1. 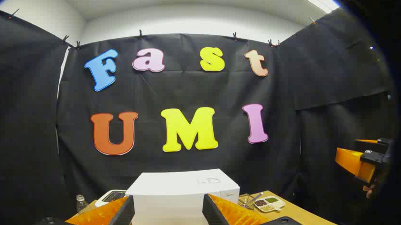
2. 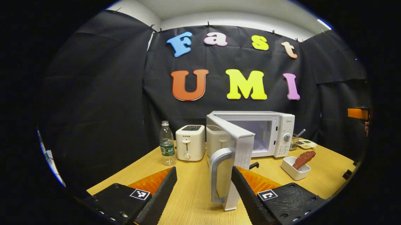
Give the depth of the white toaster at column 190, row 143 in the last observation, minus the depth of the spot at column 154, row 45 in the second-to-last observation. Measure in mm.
-541
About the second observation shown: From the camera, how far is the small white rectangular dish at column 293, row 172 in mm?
235
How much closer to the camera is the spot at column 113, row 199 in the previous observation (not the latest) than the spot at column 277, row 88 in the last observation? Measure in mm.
323
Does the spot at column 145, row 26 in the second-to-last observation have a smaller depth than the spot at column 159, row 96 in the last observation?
No
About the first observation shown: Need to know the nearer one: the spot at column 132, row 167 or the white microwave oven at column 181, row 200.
white microwave oven at column 181, row 200
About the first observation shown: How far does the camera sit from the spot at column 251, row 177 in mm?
883
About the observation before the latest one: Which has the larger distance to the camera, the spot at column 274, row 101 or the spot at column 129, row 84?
spot at column 274, row 101
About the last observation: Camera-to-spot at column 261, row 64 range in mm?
814
